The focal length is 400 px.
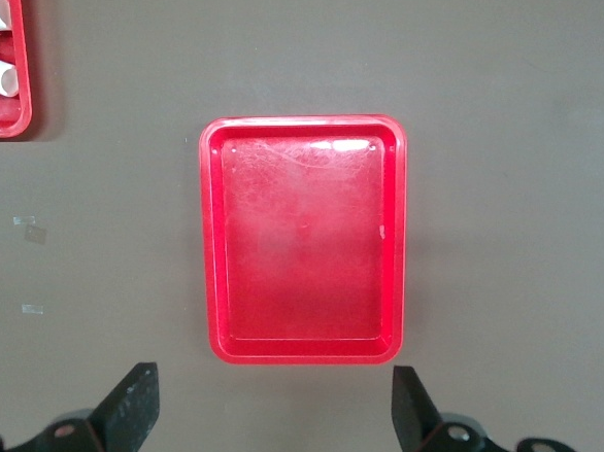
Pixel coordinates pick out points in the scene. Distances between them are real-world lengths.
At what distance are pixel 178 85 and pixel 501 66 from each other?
0.422 meters

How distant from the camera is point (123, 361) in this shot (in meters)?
0.587

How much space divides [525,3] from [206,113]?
16.97 inches

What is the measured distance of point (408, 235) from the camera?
54.4 centimetres

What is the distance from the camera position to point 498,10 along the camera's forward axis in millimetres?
501

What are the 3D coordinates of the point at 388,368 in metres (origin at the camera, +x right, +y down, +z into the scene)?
(0.124, 0.205, 0.572)

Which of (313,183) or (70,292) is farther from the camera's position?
(70,292)

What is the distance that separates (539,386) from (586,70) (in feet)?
1.434

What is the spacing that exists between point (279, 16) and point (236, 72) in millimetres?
90

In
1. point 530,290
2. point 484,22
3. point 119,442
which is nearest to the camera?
point 119,442

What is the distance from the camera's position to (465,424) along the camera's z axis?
107 millimetres

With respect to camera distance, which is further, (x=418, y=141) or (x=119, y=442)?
(x=418, y=141)

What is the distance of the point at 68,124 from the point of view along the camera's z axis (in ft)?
1.783

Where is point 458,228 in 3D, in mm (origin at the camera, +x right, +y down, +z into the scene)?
(213, 3, 540)

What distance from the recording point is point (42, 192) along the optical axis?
0.558 meters

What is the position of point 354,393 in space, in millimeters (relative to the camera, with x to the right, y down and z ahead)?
(76, 246, 579)

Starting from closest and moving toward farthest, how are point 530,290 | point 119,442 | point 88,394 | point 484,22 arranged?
point 119,442 → point 484,22 → point 530,290 → point 88,394

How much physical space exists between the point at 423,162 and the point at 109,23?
1.482ft

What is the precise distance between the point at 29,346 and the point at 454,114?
0.691m

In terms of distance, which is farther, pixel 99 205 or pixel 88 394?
pixel 88 394

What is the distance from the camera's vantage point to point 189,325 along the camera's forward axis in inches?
22.66

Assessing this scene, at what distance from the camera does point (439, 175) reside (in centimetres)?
53.1

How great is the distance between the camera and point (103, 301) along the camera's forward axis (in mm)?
576
